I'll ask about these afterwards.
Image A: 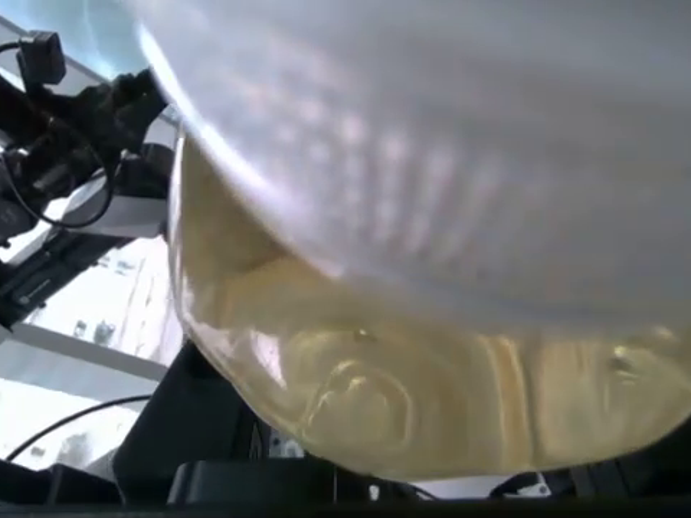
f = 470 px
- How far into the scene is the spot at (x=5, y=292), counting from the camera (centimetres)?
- Approximately 56.3 centimeters.
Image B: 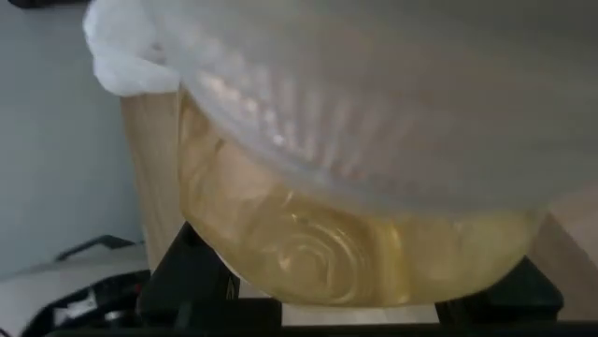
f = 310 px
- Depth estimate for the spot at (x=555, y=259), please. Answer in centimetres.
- Approximately 30.8 centimeters.
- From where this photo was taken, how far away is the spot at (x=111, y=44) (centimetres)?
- Approximately 39.8 centimeters.
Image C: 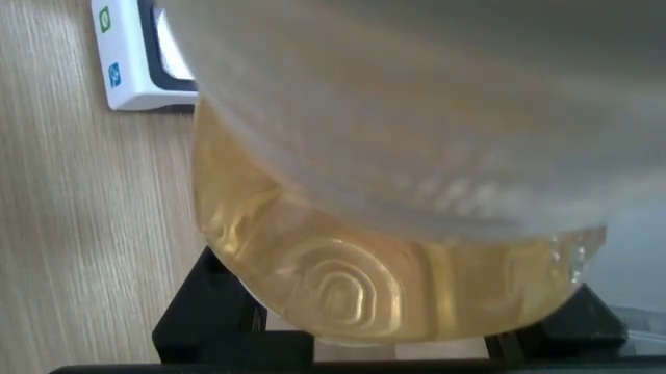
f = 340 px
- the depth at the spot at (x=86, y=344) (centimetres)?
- Approximately 23.2 centimeters.
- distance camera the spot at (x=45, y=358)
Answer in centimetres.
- Approximately 21.5 centimeters.
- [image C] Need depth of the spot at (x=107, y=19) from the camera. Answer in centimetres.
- Approximately 23.2 centimeters.
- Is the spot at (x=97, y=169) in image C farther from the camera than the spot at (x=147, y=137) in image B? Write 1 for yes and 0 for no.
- 0
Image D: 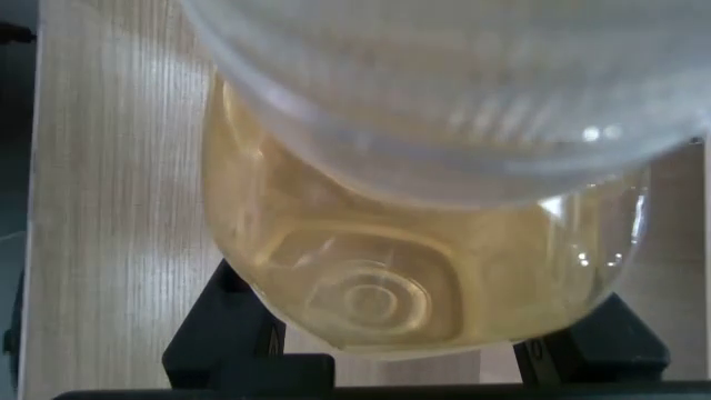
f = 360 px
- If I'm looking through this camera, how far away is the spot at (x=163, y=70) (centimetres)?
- Approximately 18.9 centimeters.
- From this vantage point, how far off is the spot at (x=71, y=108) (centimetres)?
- Approximately 16.1 centimeters.
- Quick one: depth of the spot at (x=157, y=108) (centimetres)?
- Approximately 18.6 centimeters.
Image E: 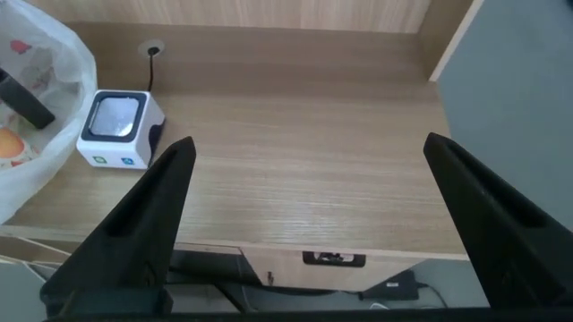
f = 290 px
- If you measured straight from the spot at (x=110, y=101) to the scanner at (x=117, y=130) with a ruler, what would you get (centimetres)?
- Approximately 5.2 centimeters.
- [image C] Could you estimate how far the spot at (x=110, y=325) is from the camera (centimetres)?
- Approximately 24.3 centimeters.
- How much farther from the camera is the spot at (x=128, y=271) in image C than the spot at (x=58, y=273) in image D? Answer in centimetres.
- 9.7 centimeters.
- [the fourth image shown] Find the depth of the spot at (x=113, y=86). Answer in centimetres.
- Approximately 17.3 centimeters.
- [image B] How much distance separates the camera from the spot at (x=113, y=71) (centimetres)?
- Approximately 40.6 centimeters.
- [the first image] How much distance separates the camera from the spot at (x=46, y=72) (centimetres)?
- Approximately 46.2 centimeters.
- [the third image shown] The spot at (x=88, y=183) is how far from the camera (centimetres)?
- Approximately 24.1 centimeters.
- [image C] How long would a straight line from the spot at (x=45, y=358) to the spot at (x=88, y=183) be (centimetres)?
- Approximately 11.5 centimeters.
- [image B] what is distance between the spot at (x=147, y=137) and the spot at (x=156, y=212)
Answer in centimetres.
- Approximately 10.1 centimeters.
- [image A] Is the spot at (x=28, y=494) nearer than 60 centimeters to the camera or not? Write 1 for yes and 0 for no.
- 1
